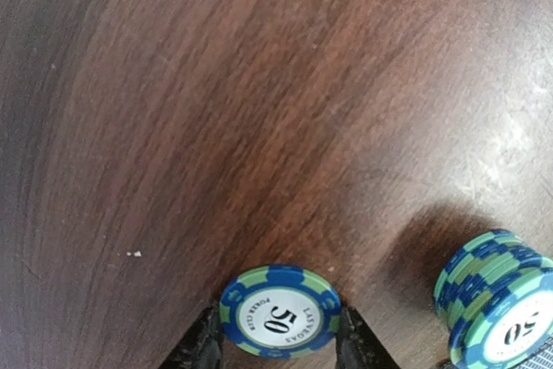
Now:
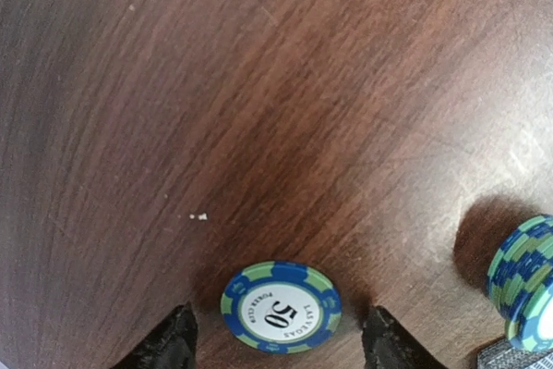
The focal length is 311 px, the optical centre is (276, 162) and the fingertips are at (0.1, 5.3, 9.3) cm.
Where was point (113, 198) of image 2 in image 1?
[63, 239]
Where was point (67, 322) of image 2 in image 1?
[47, 347]
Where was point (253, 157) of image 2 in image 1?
[170, 199]
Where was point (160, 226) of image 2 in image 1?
[104, 262]
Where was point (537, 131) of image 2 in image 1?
[476, 145]
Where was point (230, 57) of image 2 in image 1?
[137, 107]
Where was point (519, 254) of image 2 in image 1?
[462, 277]
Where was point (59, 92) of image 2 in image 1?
[8, 146]
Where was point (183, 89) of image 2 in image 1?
[102, 140]
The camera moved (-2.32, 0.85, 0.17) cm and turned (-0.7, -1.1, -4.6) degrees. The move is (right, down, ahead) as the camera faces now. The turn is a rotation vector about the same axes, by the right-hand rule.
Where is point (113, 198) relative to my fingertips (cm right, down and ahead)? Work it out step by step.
Same point in image 1: (63, 239)
Lens distortion: too large to triangulate
Depth ≈ 9.1 cm
Right of the camera ≈ -5.3 cm
Down from the camera ≈ 1.1 cm
From the fingertips = (right, down, depth) - fingertips = (-5.3, 1.1, 9.1) - (0.1, 5.3, 9.3) = (-5.4, -4.2, -0.2) cm
If I closed now, would that point be between the fingertips? no
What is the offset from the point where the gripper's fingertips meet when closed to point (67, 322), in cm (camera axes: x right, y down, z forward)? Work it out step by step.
Same point in image 1: (47, 347)
Lens distortion: too large to triangulate
Depth ≈ 11.2 cm
Right of the camera ≈ -9.9 cm
Down from the camera ≈ 7.6 cm
From the fingertips = (right, down, depth) - fingertips = (-9.9, 7.6, 11.2) - (0.1, 5.3, 9.3) = (-10.0, 2.3, 1.9) cm
If I closed now, would that point be between the fingertips? no
